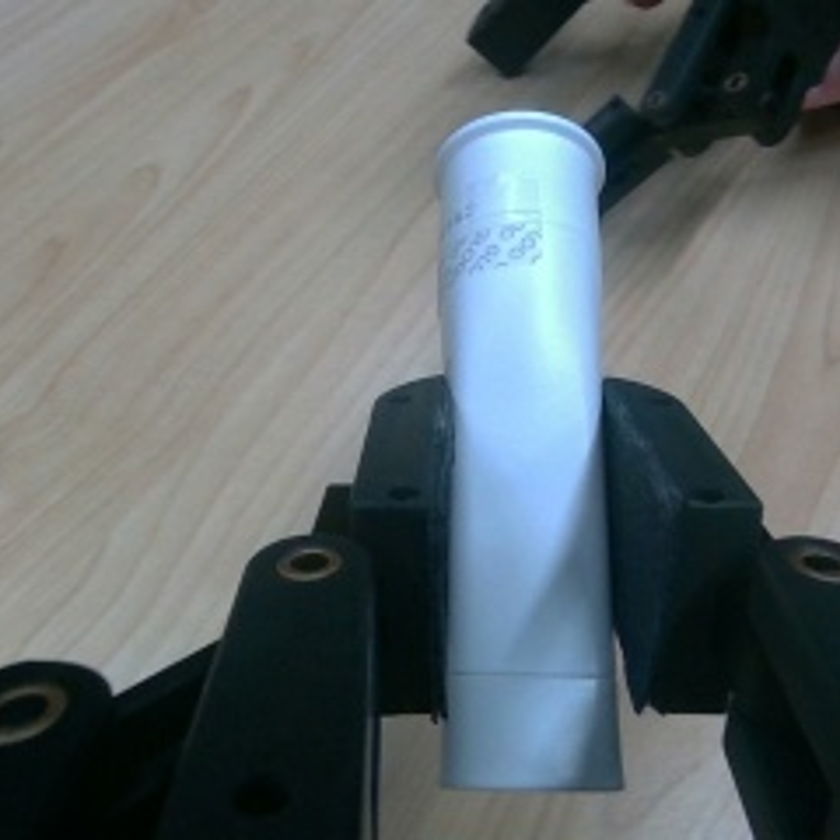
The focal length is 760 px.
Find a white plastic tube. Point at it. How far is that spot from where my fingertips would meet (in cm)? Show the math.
Where the fingertips would meet: pixel (516, 471), depth ≈ 11.4 cm
White plastic tube: pixel (519, 348), depth ≈ 10.0 cm
Forward = object depth - fingertip depth = 10.0 - 11.4 = -1.4 cm
Right of the fingertips ≈ -0.1 cm
Down from the fingertips ≈ -1.7 cm
Distance = √(forward² + right² + down²) = √((-1.4)² + (-0.1)² + (-1.7)²) = 2.2 cm
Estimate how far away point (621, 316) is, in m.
0.211
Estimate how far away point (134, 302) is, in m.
0.226
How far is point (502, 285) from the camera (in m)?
0.104
